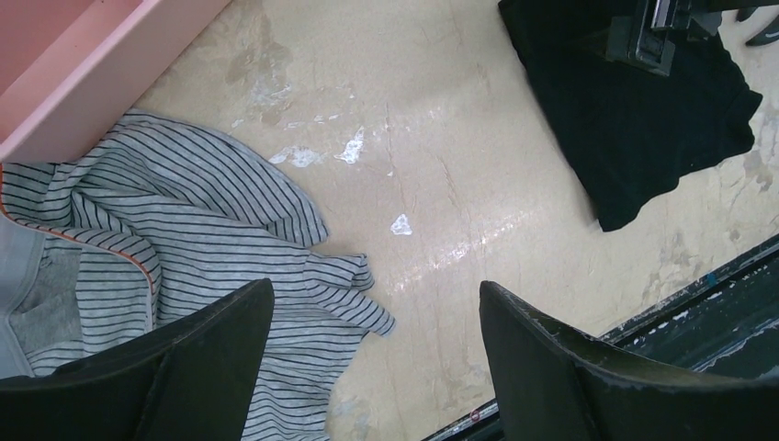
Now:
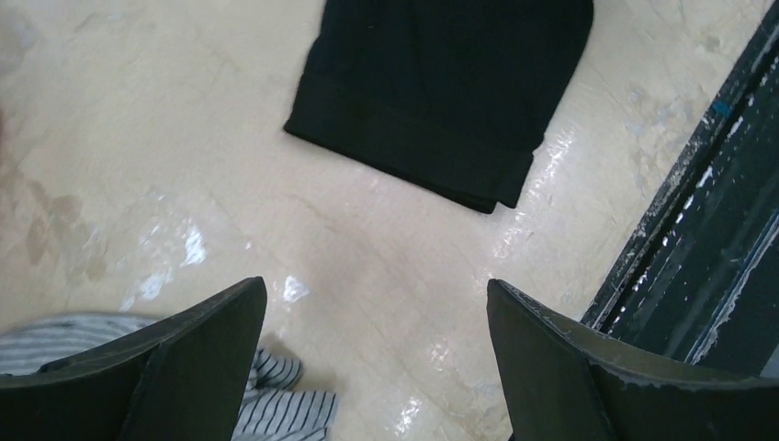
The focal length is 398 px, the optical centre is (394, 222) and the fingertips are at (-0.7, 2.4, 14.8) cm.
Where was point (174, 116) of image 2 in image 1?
[398, 43]
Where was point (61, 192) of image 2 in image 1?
[282, 41]
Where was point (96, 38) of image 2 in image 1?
out of view
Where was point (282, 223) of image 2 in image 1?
[423, 173]
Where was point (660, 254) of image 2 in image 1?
[628, 347]
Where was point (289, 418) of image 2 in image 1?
[362, 315]
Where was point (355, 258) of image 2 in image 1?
[454, 231]
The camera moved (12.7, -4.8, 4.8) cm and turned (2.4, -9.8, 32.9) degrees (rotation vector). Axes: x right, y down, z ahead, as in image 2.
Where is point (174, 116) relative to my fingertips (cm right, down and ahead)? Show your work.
Match in image 1: (398, 43)
Lens distortion: small
With the camera's turn undone = (398, 43) rotated by (-2.4, 9.8, -32.9) degrees = (370, 70)
Parallax in x = 370 − 174 = 196 px
Pixels from centre = 370 − 394 = -24 px
Depth = (focal length × move right − pixels from centre × move ahead) / parallax = (398 × 12.7 − (-24) × 4.8) / 196 = (5054.6 − (-115.2)) / 196 = 5169.8 / 196 = 26.4 cm
Right of the camera ≈ -14.8 cm
Down from the camera ≈ -7.1 cm
From the fingertips = (right, down, depth) − fingertips = (-14.8, -7.1, 26.4) − (-0.7, 2.4, 14.8) = (-14.1, -9.5, 11.6) cm
Would closing now pinch that exact spot? no
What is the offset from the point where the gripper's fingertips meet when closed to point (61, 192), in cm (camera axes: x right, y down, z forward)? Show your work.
Match in image 1: (282, 41)
Lens distortion: small
With the camera's turn undone = (282, 41) rotated by (-2.4, 9.8, -32.9) degrees = (281, 134)
Parallax in x = 281 − 61 = 220 px
Pixels from centre = 281 − 394 = -113 px
Depth = (focal length × move right − pixels from centre × move ahead) / parallax = (398 × 12.7 − (-113) × 4.8) / 220 = (5054.6 − (-542.4)) / 220 = 5597 / 220 = 25.4 cm
Right of the camera ≈ -21.6 cm
Down from the camera ≈ -1.9 cm
From the fingertips = (right, down, depth) − fingertips = (-21.6, -1.9, 25.4) − (-0.7, 2.4, 14.8) = (-20.9, -4.3, 10.6) cm
Would closing now pinch that exact spot? no
